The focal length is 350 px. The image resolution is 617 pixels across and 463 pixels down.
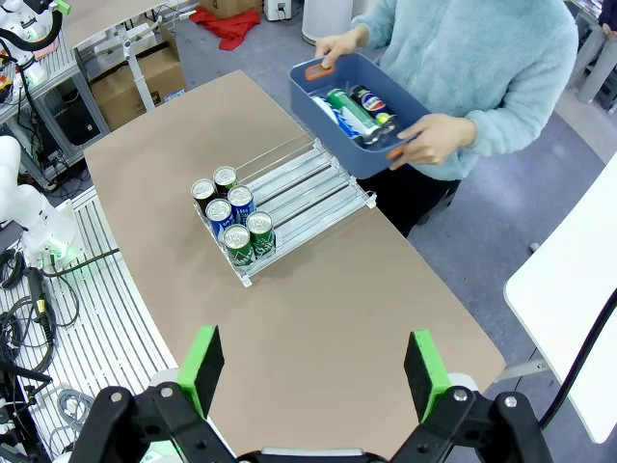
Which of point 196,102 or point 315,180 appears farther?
point 196,102

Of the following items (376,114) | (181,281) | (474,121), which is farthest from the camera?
(181,281)

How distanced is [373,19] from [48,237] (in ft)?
3.53

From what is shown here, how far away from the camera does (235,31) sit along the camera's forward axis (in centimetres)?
249.6

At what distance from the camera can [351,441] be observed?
2.019ft

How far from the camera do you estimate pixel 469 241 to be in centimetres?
185.2

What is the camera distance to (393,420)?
2.086 ft

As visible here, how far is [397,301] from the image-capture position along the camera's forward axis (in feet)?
2.46

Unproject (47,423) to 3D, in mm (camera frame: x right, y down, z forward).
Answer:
(-727, 513, 673)

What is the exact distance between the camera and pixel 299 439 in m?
0.62

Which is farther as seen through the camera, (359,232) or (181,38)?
(181,38)

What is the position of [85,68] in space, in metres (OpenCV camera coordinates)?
(-1.527, -1.187, 1.830)

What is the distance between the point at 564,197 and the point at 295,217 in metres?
2.28

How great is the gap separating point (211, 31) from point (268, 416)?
3.06 meters

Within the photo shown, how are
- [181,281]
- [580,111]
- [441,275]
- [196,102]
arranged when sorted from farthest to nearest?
[580,111], [441,275], [196,102], [181,281]

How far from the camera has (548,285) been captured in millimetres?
788

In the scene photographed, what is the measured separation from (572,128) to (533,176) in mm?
1033

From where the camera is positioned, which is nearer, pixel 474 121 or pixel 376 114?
pixel 474 121

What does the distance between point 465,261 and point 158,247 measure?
1602mm

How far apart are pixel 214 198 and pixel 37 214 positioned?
1.779ft

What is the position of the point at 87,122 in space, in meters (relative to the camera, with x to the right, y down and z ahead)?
(-1.376, -0.741, 1.778)

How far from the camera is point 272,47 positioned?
8.168 feet

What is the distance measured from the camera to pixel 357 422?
2.075 feet
